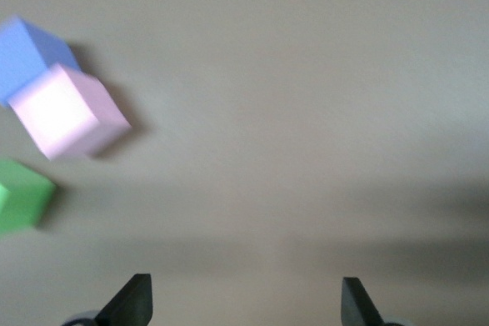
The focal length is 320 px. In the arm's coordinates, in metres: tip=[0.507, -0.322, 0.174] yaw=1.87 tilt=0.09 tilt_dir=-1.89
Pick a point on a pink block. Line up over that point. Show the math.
Pink block: at (71, 117)
Spot straight below the gripper: (271, 223)
Error right in the image ≈ -0.177 m
Error up in the image ≈ 0.111 m
Image right, in the arm's axes = (cos(yaw), sin(yaw)) = (cos(1.87), sin(1.87)) = (-0.295, 0.956)
Image up, in the arm's axes = (-sin(yaw), cos(yaw)) = (-0.956, -0.295)
Move = error right × image right + error up × image up = -0.177 × (-0.295, 0.956) + 0.111 × (-0.956, -0.295) = (-0.054, -0.202) m
Target = tip + move = (0.507, -0.322) + (-0.054, -0.202) = (0.453, -0.524) m
Length of the move = √((-0.054)² + (-0.202)²) = 0.209 m
Lined up before the move (within 0.02 m)? 0.209 ≥ 0.02, so no
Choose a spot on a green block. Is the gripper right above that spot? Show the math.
Green block: at (25, 192)
Spot straight below the gripper: (271, 223)
Error right in the image ≈ -0.257 m
Error up in the image ≈ 0.039 m
Image right, in the arm's axes = (cos(yaw), sin(yaw)) = (cos(1.87), sin(1.87)) = (-0.295, 0.956)
Image up, in the arm's axes = (-sin(yaw), cos(yaw)) = (-0.956, -0.295)
Move = error right × image right + error up × image up = -0.257 × (-0.295, 0.956) + 0.039 × (-0.956, -0.295) = (0.039, -0.257) m
Target = tip + move = (0.507, -0.322) + (0.039, -0.257) = (0.546, -0.579) m
Length of the move = √(0.039² + (-0.257)²) = 0.260 m
Lined up (within 0.02 m)? 0.260 ≥ 0.02, so no
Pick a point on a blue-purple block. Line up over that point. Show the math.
Blue-purple block: at (28, 50)
Spot straight below the gripper: (271, 223)
Error right in the image ≈ -0.216 m
Error up in the image ≈ 0.173 m
Image right, in the arm's axes = (cos(yaw), sin(yaw)) = (cos(1.87), sin(1.87)) = (-0.295, 0.956)
Image up, in the arm's axes = (-sin(yaw), cos(yaw)) = (-0.956, -0.295)
Move = error right × image right + error up × image up = -0.216 × (-0.295, 0.956) + 0.173 × (-0.956, -0.295) = (-0.102, -0.258) m
Target = tip + move = (0.507, -0.322) + (-0.102, -0.258) = (0.405, -0.580) m
Length of the move = √((-0.102)² + (-0.258)²) = 0.277 m
Lined up before the move (within 0.02 m)? 0.277 ≥ 0.02, so no
